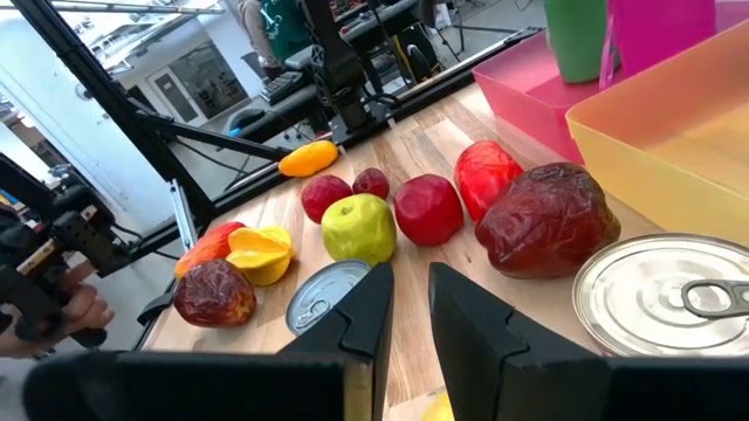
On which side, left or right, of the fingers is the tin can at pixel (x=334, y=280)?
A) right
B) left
B
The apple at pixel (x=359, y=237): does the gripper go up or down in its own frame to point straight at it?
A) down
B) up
A
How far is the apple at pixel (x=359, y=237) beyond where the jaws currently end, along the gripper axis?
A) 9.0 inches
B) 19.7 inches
A
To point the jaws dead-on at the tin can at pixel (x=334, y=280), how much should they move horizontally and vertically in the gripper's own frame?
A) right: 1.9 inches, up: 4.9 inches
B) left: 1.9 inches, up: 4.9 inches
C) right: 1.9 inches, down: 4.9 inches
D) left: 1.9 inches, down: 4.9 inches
D
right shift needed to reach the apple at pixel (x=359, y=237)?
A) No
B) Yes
A
